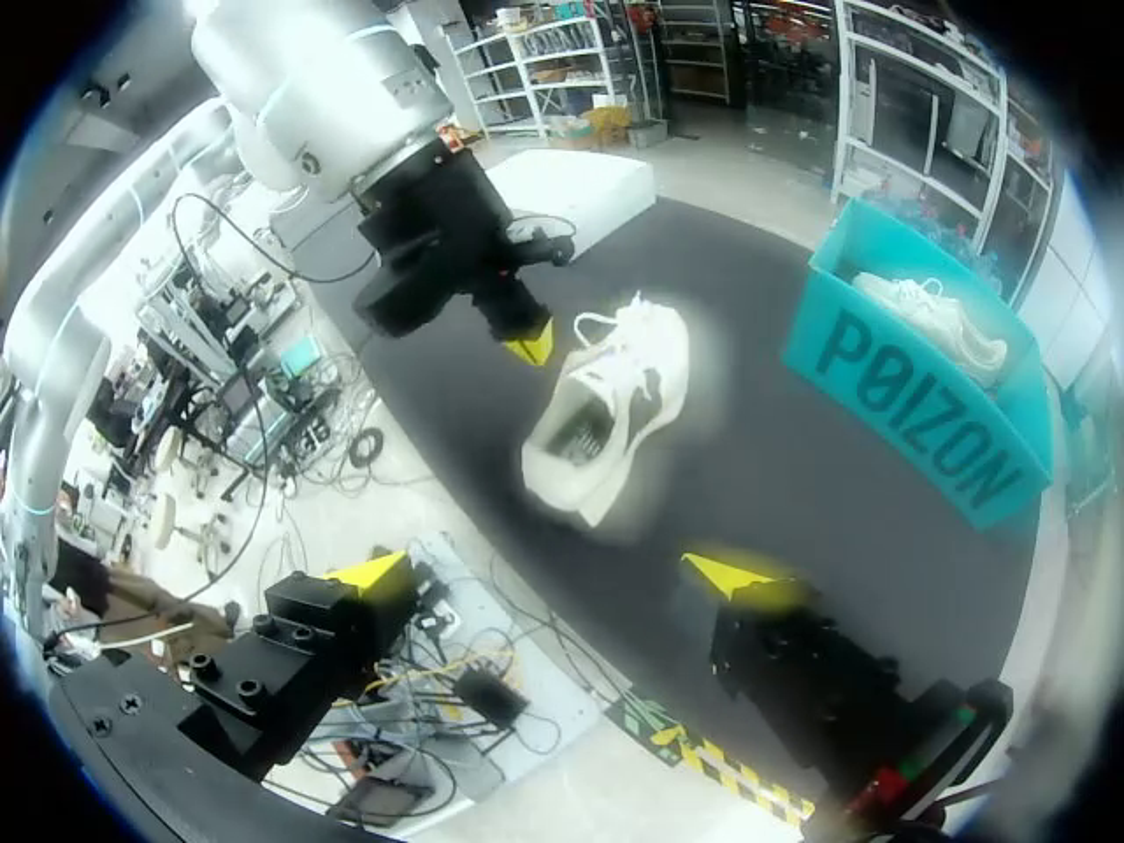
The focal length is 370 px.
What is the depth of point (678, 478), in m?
0.376
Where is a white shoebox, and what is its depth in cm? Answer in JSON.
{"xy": [587, 188], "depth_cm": 56.0}
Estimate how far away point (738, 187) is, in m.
1.984
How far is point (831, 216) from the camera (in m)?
1.667
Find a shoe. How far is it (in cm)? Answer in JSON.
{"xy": [622, 385], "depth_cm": 33.2}
